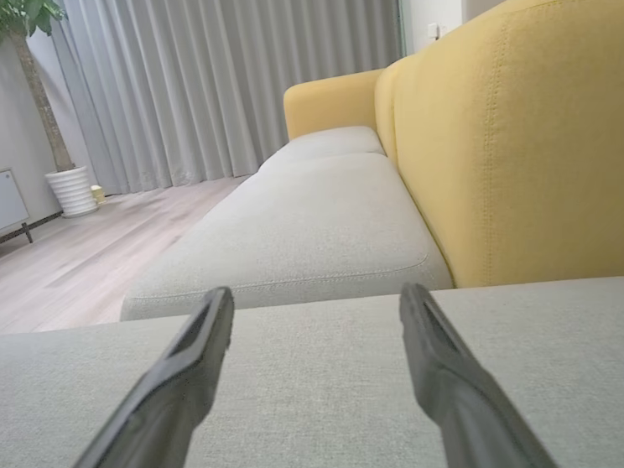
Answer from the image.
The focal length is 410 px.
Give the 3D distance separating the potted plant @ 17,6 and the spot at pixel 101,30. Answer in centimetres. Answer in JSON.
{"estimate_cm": 84.6}
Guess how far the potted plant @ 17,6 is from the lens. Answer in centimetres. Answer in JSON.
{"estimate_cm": 286.6}
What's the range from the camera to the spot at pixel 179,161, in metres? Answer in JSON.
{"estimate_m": 3.972}
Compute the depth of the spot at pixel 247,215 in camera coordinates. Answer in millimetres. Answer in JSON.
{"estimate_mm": 912}
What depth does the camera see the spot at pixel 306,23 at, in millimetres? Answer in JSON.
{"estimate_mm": 3512}
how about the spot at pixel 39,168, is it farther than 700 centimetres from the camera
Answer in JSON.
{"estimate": false}
